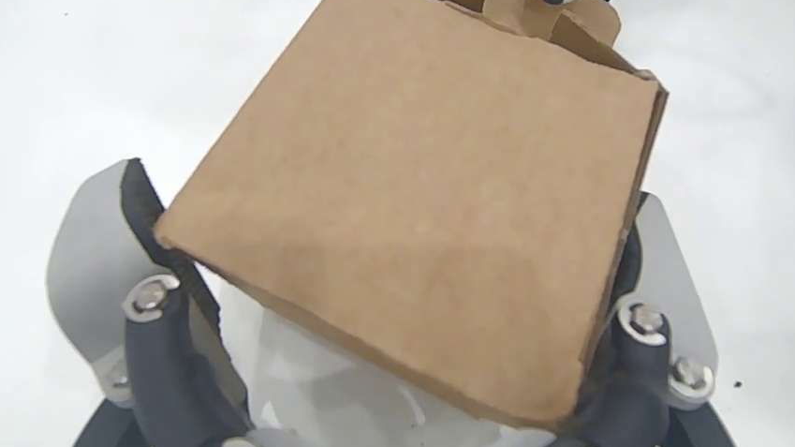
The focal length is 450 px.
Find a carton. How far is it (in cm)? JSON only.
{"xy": [422, 186], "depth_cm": 8.4}
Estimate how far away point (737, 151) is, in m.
0.187
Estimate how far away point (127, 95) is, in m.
0.187
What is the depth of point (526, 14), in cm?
18.6
